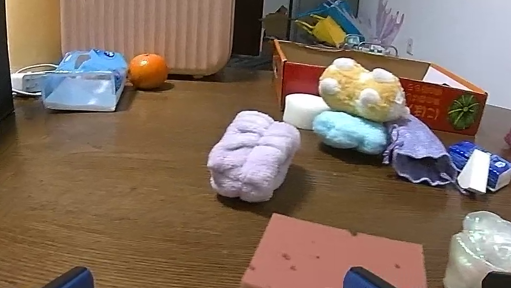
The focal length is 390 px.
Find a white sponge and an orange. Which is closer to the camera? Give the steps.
White sponge: at (303, 109), depth ≈ 47.9 cm
Orange: at (147, 70), depth ≈ 58.4 cm
Comparison: 47.9 < 58.4
Answer: white sponge
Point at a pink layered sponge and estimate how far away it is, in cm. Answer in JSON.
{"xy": [326, 274], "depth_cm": 19.8}
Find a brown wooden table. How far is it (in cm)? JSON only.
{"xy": [74, 191], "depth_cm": 32.3}
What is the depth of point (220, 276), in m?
0.241
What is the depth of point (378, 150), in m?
0.387
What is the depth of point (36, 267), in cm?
23.4
